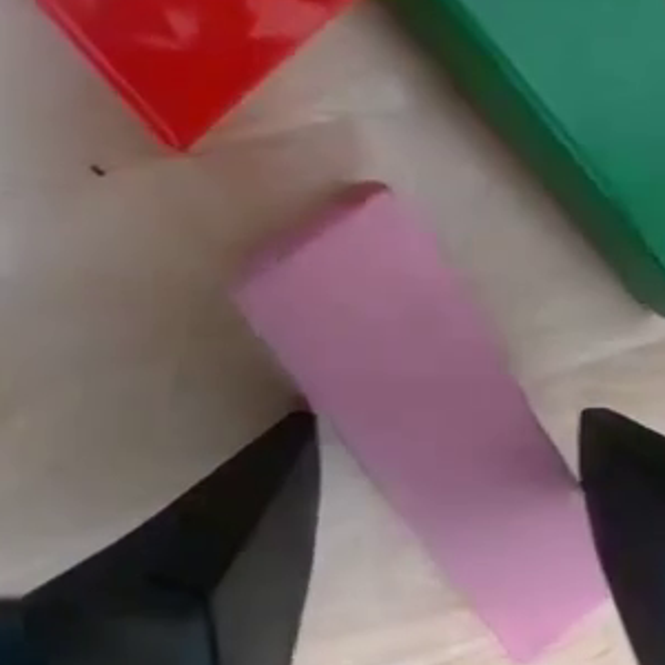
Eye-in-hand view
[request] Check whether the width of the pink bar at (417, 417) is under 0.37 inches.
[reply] No.
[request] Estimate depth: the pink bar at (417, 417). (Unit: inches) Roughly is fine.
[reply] 4
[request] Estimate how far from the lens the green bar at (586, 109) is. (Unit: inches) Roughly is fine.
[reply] 3
